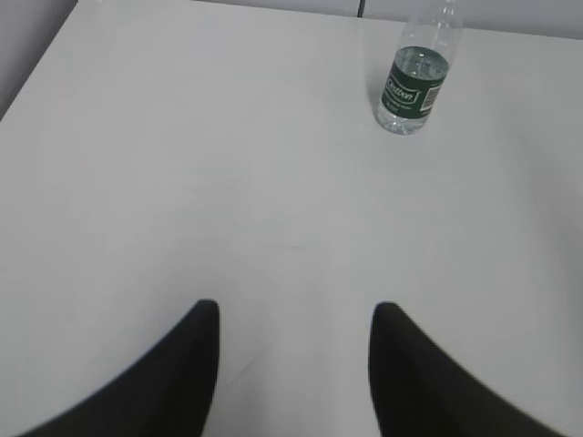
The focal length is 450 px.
Of the spot at [247, 413] and the spot at [251, 241], the one in front from the camera's view is the spot at [247, 413].
Along the optical axis, the spot at [189, 134] is offset behind the spot at [200, 406] by 38 centimetres.
Measured point to point, the spot at [439, 188] and the spot at [189, 134] are 26 centimetres apart.
The direct distance between the spot at [200, 406] and the spot at [63, 209] works out to 35 centimetres.
The distance between the lens and the spot at [292, 177] is 45 centimetres.
From the viewpoint of this photo, the spot at [63, 209] is 40 centimetres away.
